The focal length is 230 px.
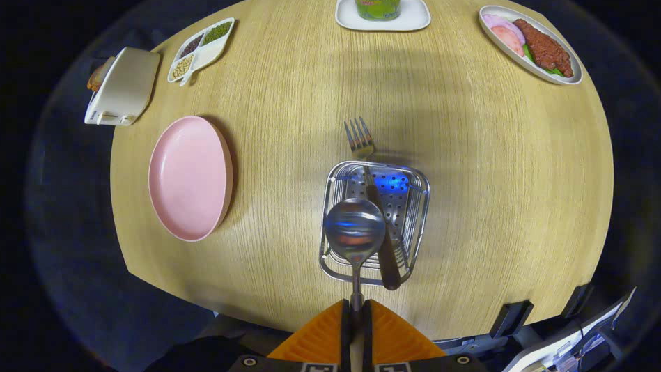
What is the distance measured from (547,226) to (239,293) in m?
0.48

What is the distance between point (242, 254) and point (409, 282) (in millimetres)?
240

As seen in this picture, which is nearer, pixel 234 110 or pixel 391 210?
pixel 391 210

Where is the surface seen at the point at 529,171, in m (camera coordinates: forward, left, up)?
(0.197, -0.236, 0.029)

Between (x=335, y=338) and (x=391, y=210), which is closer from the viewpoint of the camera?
(x=335, y=338)

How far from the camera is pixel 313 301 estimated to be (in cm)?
28.2

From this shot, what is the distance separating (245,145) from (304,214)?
13.5 centimetres

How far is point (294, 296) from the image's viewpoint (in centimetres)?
29.0

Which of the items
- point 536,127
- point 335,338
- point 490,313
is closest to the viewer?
point 335,338

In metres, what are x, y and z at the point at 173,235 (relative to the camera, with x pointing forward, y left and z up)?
(0.350, 0.304, -0.095)

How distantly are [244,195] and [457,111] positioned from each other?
29.6cm

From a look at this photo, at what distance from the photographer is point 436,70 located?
0.734ft

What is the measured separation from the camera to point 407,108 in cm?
23.7

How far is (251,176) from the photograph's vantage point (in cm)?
29.6

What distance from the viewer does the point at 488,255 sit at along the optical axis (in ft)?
0.71

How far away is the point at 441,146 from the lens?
0.23m

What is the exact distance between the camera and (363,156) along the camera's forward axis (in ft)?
0.84

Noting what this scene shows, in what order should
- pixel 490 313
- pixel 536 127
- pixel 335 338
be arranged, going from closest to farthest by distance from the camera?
pixel 335 338
pixel 536 127
pixel 490 313

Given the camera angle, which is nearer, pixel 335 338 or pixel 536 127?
pixel 335 338

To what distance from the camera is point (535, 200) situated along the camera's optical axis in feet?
0.64

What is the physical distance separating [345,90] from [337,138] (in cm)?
7.1

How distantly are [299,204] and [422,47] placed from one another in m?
0.28

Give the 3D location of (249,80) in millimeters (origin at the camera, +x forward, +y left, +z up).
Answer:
(292, 124, 182)
